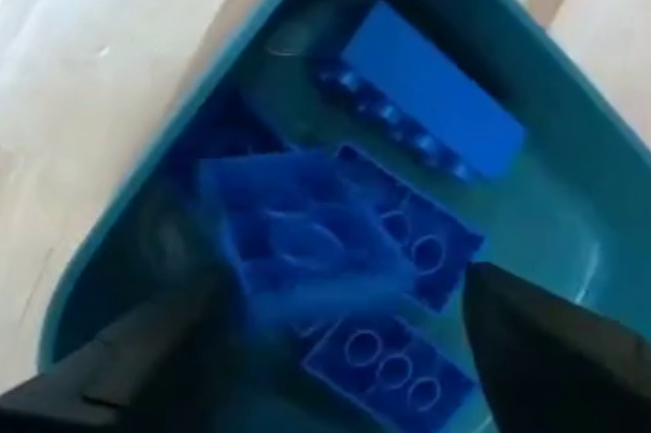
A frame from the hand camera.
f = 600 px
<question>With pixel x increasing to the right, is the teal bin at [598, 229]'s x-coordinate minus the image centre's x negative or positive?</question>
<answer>Positive.</answer>
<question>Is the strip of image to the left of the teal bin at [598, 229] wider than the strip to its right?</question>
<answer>Yes.</answer>
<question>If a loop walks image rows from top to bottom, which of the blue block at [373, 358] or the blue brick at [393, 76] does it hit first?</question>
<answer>The blue brick.</answer>
